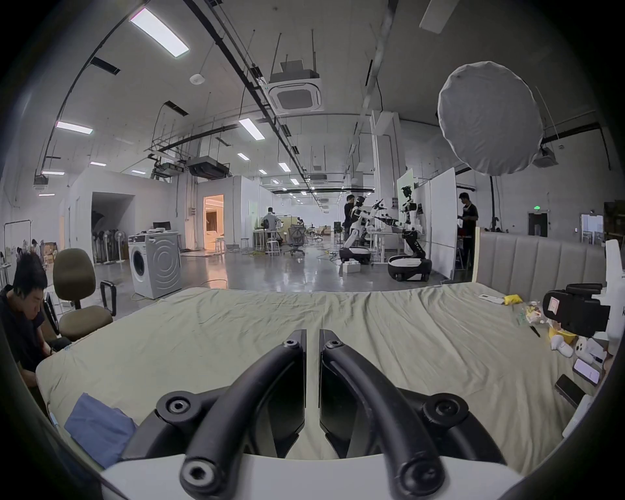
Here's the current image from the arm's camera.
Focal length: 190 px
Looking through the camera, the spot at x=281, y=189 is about 7.86 m away.
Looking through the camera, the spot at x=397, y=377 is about 0.36 m away.
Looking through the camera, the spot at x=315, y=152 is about 7.59 m away.
